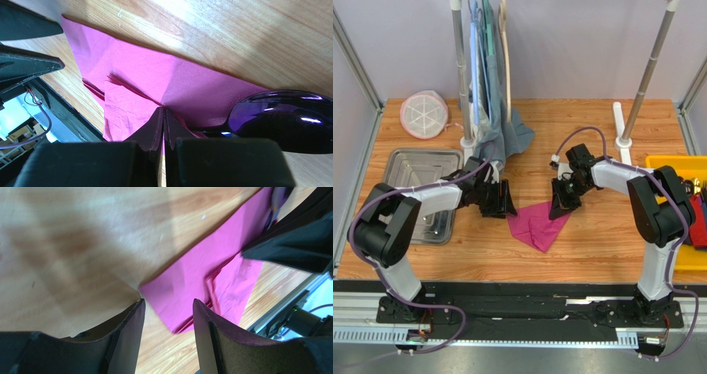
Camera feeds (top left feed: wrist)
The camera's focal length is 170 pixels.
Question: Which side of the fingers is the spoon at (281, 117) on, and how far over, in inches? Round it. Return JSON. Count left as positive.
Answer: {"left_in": -2}

